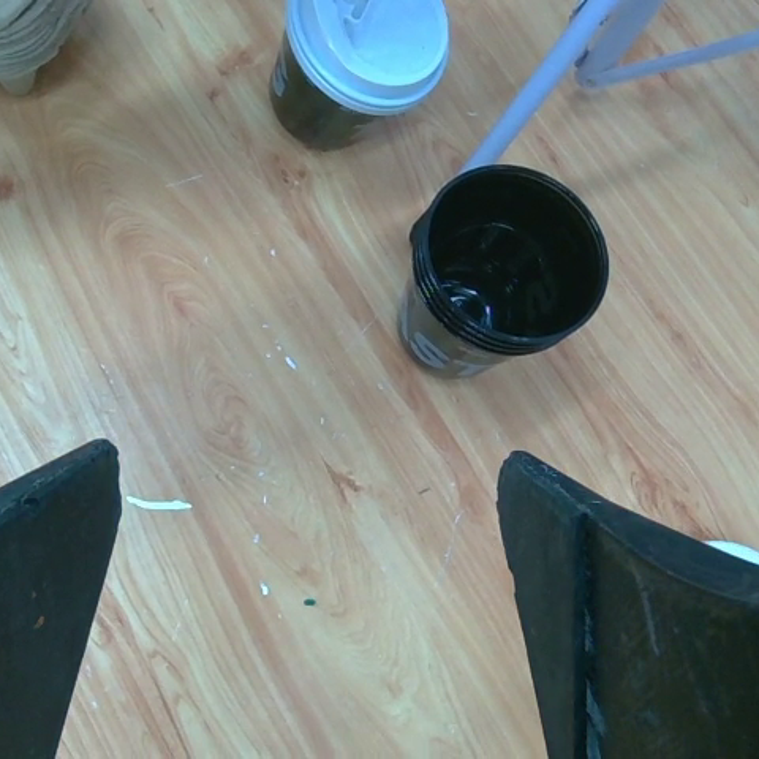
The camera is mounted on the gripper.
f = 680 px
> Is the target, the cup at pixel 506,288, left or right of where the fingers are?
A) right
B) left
A) right
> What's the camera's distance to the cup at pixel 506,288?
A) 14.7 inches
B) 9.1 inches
A) 14.7 inches
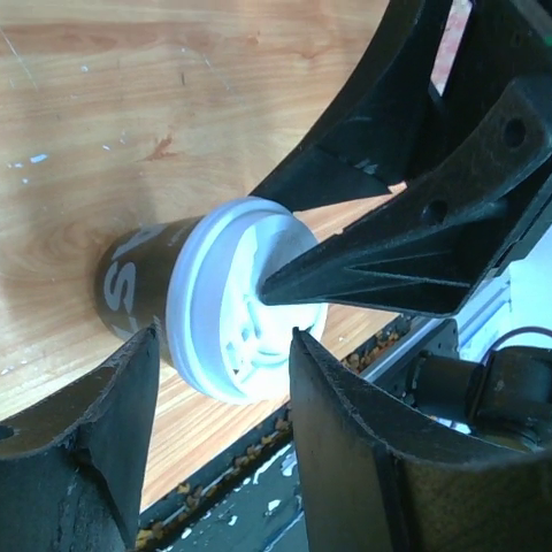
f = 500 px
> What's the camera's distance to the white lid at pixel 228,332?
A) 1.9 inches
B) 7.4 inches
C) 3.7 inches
B) 7.4 inches
